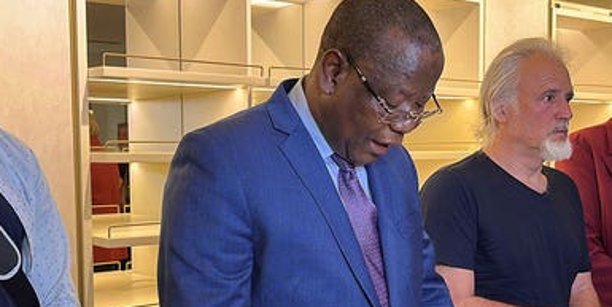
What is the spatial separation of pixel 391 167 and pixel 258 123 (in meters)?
0.26

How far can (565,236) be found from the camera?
6.75 ft

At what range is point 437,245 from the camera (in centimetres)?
194

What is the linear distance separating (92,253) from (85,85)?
59 cm

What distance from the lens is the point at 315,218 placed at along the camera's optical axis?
1.23 meters

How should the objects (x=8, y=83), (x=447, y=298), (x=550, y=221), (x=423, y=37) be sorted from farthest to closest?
1. (x=8, y=83)
2. (x=550, y=221)
3. (x=447, y=298)
4. (x=423, y=37)

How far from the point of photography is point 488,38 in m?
4.38

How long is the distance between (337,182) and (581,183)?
1341mm

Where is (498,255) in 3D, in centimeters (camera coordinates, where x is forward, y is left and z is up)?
(197, -46, -24)

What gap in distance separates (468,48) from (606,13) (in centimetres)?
130

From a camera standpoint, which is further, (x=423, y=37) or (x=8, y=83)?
(x=8, y=83)

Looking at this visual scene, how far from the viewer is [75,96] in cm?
282

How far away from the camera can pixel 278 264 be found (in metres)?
1.20

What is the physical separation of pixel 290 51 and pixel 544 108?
1.77 meters

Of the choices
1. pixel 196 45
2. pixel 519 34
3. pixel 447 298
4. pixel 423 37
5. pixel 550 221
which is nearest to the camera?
pixel 423 37

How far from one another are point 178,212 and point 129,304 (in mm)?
1700

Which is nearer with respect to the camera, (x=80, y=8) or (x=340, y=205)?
(x=340, y=205)

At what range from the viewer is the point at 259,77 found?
120 inches

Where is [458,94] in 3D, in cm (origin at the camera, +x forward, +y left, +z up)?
(381, -70, 27)

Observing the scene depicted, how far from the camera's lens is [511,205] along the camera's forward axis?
200 cm

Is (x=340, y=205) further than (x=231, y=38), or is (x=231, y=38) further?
(x=231, y=38)

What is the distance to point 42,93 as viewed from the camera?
9.02 feet

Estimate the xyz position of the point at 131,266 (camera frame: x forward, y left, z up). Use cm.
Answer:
(327, 71, -46)
